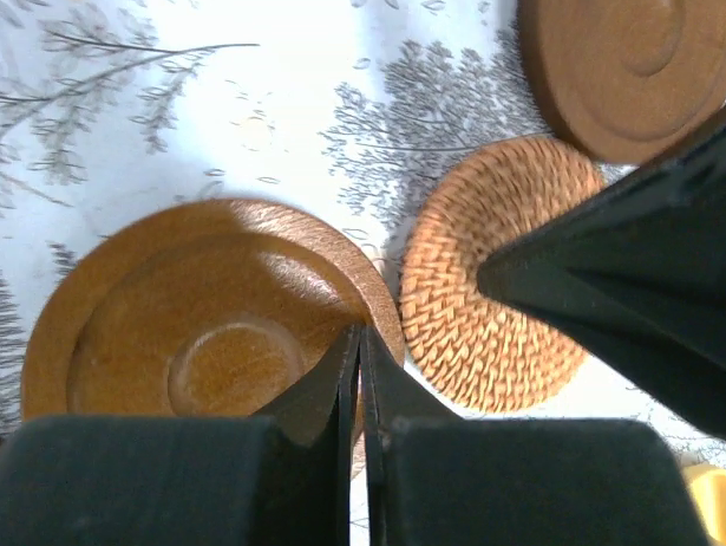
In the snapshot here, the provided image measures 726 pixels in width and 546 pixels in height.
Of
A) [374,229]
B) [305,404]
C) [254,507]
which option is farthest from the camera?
[374,229]

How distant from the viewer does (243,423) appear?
35 millimetres

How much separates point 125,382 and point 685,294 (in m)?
0.147

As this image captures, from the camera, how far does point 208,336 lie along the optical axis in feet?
0.450

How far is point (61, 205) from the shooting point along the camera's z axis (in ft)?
0.401

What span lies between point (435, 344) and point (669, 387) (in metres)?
0.070

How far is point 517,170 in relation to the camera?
0.524 ft

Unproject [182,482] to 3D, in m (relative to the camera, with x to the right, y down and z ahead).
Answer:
(-0.013, 0.015, 0.032)

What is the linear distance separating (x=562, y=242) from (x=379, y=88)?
0.249 feet

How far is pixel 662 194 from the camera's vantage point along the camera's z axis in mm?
94

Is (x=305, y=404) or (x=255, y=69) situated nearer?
(x=305, y=404)

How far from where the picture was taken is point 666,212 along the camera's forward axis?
0.296 feet

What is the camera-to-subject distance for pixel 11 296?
121mm

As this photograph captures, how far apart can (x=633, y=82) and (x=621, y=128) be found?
0.017 m

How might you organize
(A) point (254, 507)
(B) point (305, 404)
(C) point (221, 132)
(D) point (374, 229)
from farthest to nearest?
(D) point (374, 229), (C) point (221, 132), (B) point (305, 404), (A) point (254, 507)

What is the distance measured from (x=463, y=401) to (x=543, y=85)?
0.384 feet

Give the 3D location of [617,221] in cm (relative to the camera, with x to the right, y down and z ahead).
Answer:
(5.8, -1.2, 10.3)

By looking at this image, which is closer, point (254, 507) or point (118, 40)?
point (254, 507)

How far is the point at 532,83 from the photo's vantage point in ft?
0.543

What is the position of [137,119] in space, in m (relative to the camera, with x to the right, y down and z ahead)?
(-0.061, -0.042, 0.125)

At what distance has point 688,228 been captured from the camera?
3.61 inches

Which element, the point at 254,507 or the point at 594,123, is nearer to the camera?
the point at 254,507

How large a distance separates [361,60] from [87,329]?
0.112m
